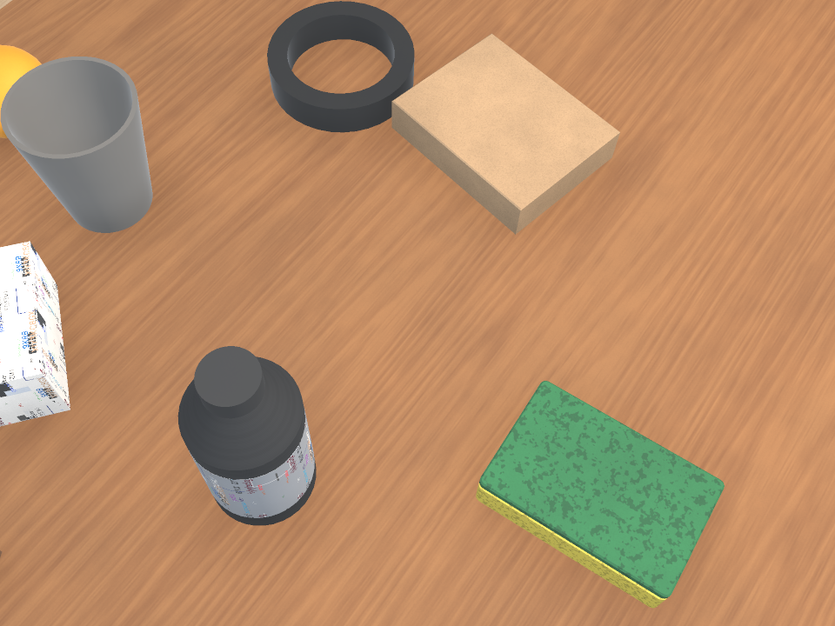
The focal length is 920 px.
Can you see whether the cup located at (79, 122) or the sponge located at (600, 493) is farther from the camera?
The cup
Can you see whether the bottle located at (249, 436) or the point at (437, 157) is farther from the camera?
The point at (437, 157)
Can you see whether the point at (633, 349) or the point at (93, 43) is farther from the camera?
The point at (93, 43)
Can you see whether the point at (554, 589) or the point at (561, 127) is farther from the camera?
The point at (561, 127)
